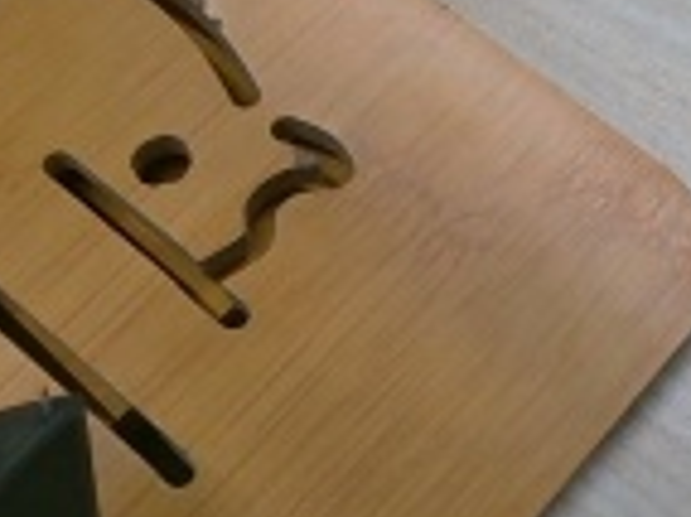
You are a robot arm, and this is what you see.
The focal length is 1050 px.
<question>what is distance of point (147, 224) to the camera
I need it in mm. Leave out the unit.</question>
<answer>114</answer>
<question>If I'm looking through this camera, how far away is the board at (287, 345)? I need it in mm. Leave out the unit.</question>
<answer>106</answer>
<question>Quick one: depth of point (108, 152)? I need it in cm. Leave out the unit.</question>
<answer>11.7</answer>
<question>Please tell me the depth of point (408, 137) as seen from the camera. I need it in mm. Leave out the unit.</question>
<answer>115</answer>
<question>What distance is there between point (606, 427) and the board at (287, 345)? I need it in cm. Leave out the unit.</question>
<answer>3.3</answer>
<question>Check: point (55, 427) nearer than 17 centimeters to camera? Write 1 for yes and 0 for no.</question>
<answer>1</answer>
